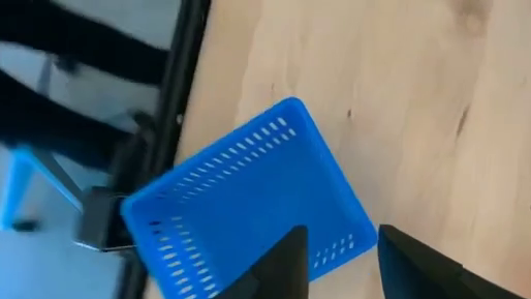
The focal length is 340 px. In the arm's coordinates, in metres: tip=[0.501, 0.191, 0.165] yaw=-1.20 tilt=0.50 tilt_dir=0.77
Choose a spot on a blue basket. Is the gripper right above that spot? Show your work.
Blue basket: pixel (262, 184)
Where the gripper would land: (366, 231)
Offset right in the picture ≈ -0.088 m
Offset up in the picture ≈ 0.036 m
Picture right, in the arm's axes = (cos(yaw), sin(yaw)) = (cos(-1.20), sin(-1.20)) = (0.362, -0.932)
Picture up, in the arm's axes = (-sin(yaw), cos(yaw)) = (0.932, 0.362)
Move = offset right * picture right + offset up * picture up = -0.088 * (0.362, -0.932) + 0.036 * (0.932, 0.362) = (0.002, 0.095) m
New position = tip + move = (0.501, 0.191) + (0.002, 0.095) = (0.503, 0.286) m
Length of the move = sqrt(0.002^2 + 0.095^2) = 0.095 m
Lined up (within 0.02 m)? 0.095 >= 0.02, so no
